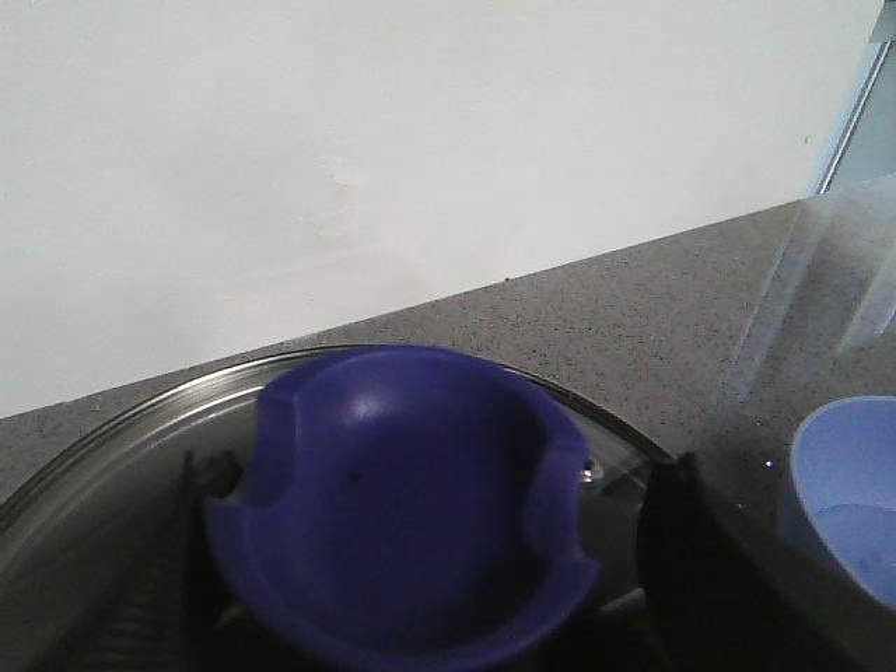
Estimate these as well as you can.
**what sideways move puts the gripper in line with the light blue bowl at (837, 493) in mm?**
187 millimetres to the right

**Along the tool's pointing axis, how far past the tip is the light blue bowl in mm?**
~178 millimetres

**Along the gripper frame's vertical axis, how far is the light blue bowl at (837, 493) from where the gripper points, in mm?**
126 millimetres down

